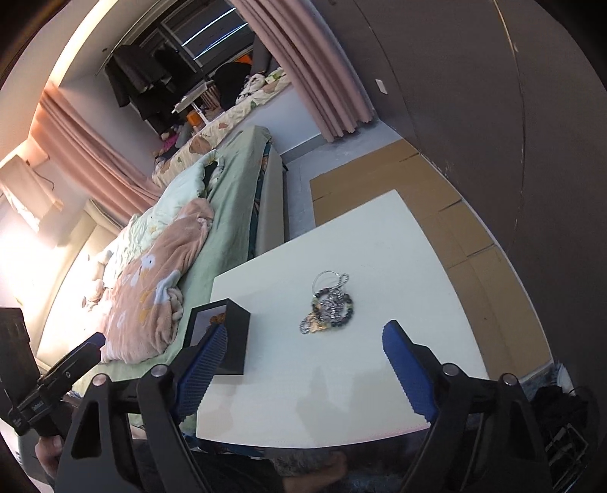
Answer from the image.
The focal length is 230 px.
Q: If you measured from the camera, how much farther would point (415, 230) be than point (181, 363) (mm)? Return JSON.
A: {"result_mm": 244}
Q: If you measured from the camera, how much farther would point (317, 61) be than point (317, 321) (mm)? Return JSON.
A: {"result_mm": 779}
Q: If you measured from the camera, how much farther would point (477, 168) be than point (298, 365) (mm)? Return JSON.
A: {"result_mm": 271}
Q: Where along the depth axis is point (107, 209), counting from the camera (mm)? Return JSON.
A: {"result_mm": 1834}
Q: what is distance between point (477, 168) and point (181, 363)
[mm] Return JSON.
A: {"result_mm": 868}
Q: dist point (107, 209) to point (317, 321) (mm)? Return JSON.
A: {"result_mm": 2700}
